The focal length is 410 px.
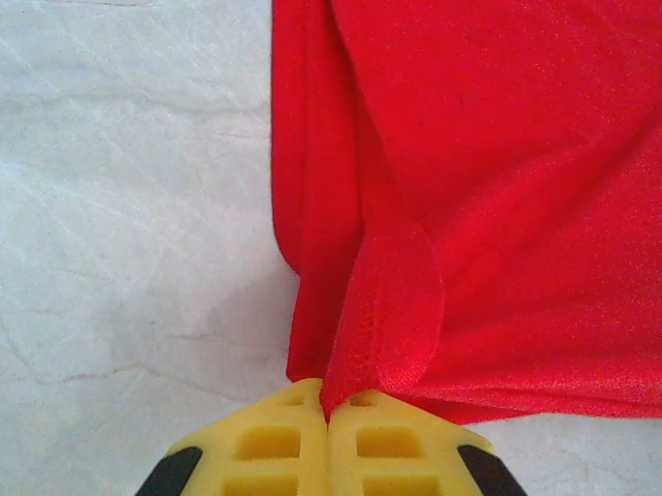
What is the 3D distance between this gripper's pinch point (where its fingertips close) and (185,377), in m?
0.103

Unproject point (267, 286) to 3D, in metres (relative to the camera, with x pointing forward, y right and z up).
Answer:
(0.194, -0.027, -0.018)

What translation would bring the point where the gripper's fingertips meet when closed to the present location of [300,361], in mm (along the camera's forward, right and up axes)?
(94, -12, -16)

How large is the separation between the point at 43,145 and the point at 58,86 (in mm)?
27

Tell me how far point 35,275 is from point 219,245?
73mm

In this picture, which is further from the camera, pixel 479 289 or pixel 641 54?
pixel 641 54

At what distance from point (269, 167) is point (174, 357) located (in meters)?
0.099

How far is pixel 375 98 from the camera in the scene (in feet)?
0.759

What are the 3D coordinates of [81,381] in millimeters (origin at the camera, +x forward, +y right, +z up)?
(159, -96, -52)

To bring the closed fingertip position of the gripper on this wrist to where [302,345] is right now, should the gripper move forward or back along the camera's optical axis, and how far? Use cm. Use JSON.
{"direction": "forward", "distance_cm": 9.6}

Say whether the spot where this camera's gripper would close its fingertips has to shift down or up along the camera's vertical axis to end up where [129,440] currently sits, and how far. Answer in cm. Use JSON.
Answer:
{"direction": "down", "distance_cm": 4.2}

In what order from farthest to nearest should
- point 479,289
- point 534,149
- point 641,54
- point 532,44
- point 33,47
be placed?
point 641,54 > point 532,44 > point 534,149 > point 479,289 > point 33,47

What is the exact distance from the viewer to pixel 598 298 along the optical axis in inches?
9.13

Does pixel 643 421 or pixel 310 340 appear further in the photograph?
pixel 643 421

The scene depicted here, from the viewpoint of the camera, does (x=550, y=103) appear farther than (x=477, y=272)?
Yes

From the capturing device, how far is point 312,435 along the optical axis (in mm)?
67

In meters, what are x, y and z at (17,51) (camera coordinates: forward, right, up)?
(0.167, -0.128, 0.082)

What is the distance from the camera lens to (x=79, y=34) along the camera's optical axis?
0.177 metres

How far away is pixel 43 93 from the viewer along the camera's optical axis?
0.552 ft

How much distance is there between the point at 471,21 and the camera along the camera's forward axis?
27.1 cm

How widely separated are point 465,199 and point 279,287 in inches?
4.54

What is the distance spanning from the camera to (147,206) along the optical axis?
17.8 cm

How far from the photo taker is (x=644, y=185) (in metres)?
0.278

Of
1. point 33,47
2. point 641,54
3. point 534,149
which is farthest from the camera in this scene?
point 641,54

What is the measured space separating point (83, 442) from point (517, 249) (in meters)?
0.232

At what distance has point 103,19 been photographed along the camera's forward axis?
7.18 inches
